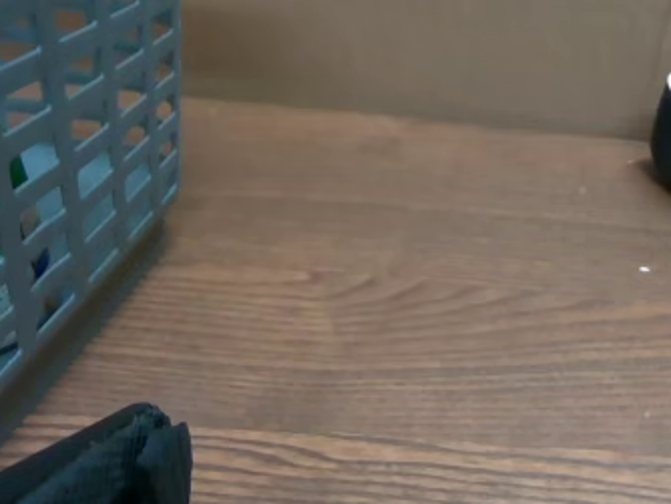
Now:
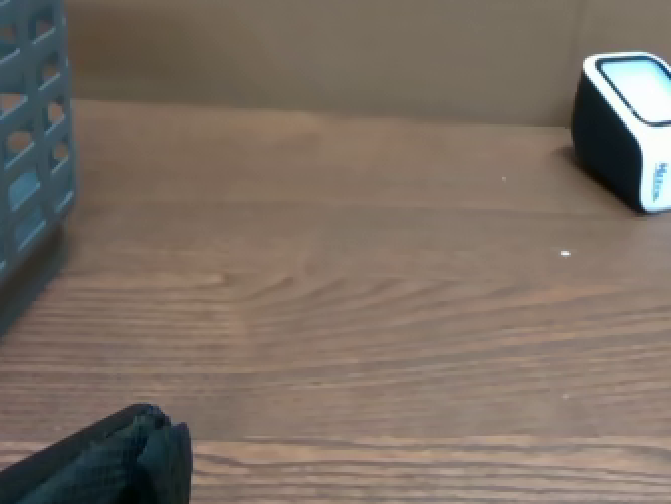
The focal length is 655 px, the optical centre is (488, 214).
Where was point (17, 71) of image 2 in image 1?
[139, 70]
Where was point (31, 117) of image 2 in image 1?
[146, 114]
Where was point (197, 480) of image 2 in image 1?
[288, 472]
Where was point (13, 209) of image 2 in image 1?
[127, 200]
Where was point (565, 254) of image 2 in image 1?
[645, 269]
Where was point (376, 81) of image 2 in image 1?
[457, 88]
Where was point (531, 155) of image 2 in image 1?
[610, 168]
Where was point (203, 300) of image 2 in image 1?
[292, 296]
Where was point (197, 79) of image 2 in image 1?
[285, 80]
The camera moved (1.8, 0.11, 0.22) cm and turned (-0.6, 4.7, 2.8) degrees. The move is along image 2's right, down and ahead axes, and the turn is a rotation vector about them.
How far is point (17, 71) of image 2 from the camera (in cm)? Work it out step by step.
Same point in image 1: (139, 70)
Lens distortion: too large to triangulate
Depth ≈ 29.2 cm
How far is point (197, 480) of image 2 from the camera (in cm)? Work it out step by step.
Same point in image 1: (288, 472)
Lens distortion: small
With the camera's turn undone = (288, 472) rotated by (0.6, -4.7, -2.8) degrees = (242, 482)
Disparity in x = 242 - 197 = 45 px
Pixels from centre = 242 - 488 = -246 px
Depth = (focal length · move right - pixels from centre · move ahead) / disparity = (655 · 1.8 - (-246) · 0.22) / 45 = (1179 - (-54.12)) / 45 = 1233.12 / 45 = 27.4 cm
